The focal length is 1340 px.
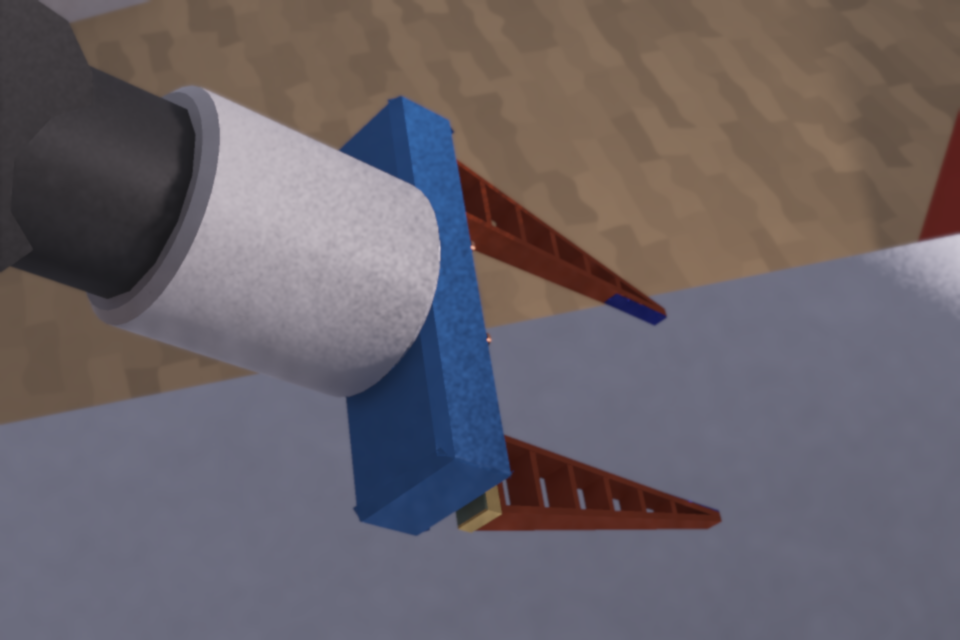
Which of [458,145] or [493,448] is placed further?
[458,145]

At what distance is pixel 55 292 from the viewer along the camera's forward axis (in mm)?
2179

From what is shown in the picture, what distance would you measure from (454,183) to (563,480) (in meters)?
0.10

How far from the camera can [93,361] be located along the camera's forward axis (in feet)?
6.77

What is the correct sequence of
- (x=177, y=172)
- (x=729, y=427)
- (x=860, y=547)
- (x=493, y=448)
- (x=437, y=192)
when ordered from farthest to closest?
(x=729, y=427), (x=860, y=547), (x=437, y=192), (x=493, y=448), (x=177, y=172)

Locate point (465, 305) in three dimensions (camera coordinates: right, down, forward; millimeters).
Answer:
(-4, -4, 379)

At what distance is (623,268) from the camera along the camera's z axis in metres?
2.25

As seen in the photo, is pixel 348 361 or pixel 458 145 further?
pixel 458 145

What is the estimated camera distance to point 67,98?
0.986 ft

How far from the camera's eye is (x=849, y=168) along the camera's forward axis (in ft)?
8.11

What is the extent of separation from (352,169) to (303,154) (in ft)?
0.06

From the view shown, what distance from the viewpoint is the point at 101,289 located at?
329mm

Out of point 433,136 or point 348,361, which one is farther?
point 433,136

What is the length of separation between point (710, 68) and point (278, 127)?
2467 mm

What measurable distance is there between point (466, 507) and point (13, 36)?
6.69 inches

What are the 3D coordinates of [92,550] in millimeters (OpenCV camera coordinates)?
(-219, 131, 757)

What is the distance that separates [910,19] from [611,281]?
2.62 metres

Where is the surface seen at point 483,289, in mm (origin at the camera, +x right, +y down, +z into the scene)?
(6, -50, 2204)

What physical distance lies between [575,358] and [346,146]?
474 mm

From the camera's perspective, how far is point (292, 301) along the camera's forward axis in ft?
1.10

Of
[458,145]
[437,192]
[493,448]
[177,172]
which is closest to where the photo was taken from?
[177,172]

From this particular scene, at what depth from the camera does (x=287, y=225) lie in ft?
1.08

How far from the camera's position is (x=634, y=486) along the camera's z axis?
419mm
